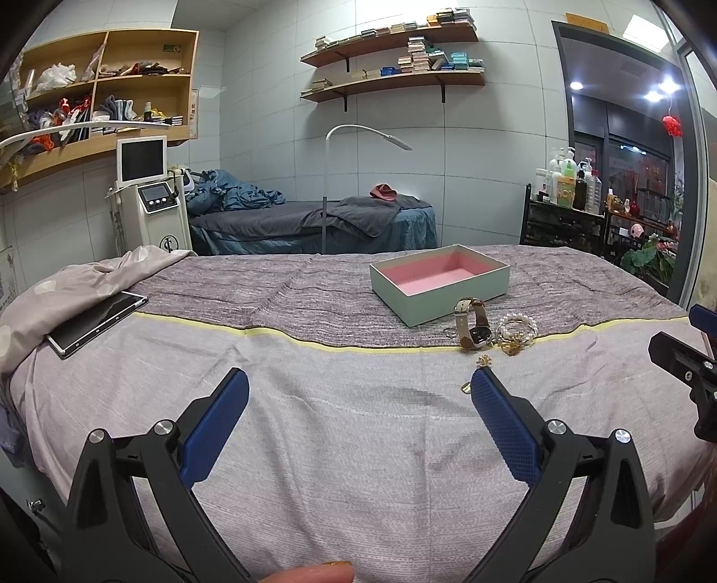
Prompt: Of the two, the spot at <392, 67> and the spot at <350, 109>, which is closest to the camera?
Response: spot at <392, 67>

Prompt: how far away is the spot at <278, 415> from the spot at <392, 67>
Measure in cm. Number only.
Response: 190.7

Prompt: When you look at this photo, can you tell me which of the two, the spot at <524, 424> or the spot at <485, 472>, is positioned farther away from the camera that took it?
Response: spot at <485, 472>

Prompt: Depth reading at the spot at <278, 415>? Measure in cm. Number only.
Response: 22.6

